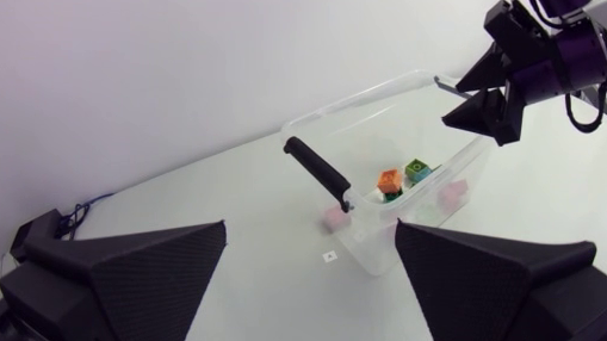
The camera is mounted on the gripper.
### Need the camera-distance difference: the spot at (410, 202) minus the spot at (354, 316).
About -7.5 centimeters

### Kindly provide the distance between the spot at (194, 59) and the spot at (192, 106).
About 11.1 centimeters

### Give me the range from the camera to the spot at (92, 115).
About 47.2 centimeters

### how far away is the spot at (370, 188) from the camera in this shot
About 46.3 centimeters

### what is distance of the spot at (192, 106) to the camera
About 56.2 centimeters

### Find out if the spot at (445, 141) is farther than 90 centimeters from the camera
No

